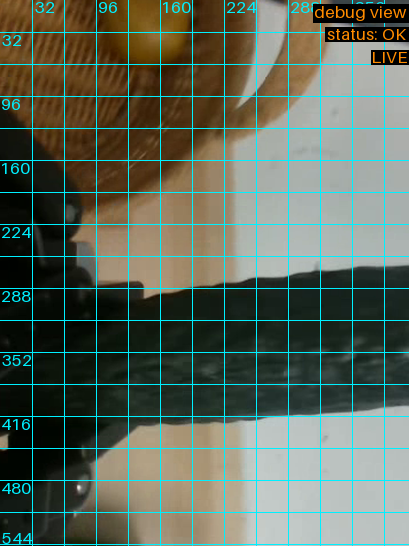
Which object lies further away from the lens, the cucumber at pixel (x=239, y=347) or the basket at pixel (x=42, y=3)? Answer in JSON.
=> {"result": "basket"}
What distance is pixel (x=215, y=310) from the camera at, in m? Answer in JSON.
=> {"result_m": 0.140}
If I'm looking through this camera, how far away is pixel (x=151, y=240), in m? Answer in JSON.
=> {"result_m": 0.424}
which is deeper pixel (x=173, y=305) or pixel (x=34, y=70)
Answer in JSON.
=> {"result": "pixel (x=34, y=70)"}
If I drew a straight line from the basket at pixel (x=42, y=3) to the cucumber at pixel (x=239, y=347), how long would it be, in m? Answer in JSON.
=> {"result_m": 0.336}
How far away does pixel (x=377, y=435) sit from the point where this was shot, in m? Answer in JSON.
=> {"result_m": 0.468}
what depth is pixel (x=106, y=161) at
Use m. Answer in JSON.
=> {"result_m": 0.398}
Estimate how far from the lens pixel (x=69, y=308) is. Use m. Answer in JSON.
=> {"result_m": 0.128}
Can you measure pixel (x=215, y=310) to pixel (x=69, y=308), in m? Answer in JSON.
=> {"result_m": 0.030}
